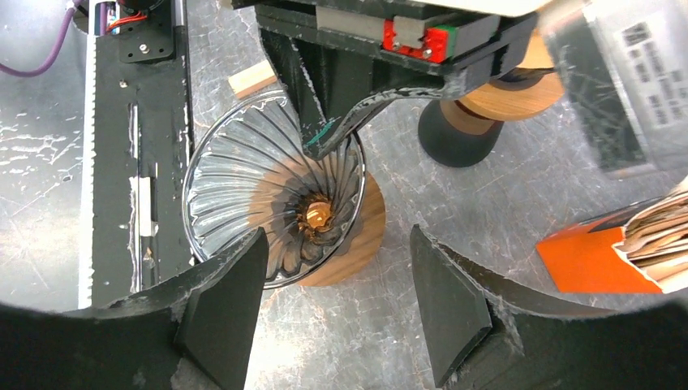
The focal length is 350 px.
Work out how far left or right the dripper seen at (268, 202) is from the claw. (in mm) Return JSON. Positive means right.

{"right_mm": -48}

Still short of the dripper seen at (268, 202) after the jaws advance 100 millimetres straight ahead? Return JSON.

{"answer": false}

